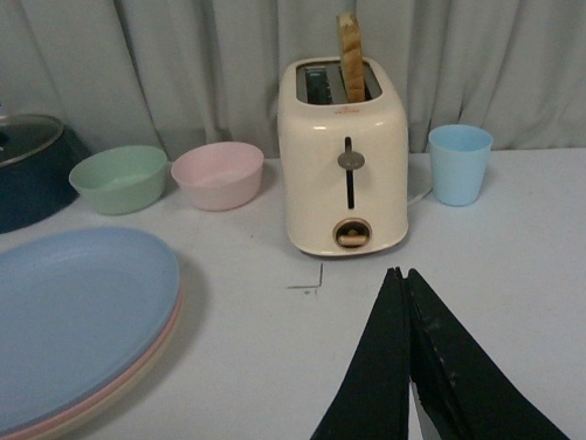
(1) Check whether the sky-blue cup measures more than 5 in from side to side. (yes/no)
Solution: no
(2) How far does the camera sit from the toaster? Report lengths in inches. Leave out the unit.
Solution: 16.2
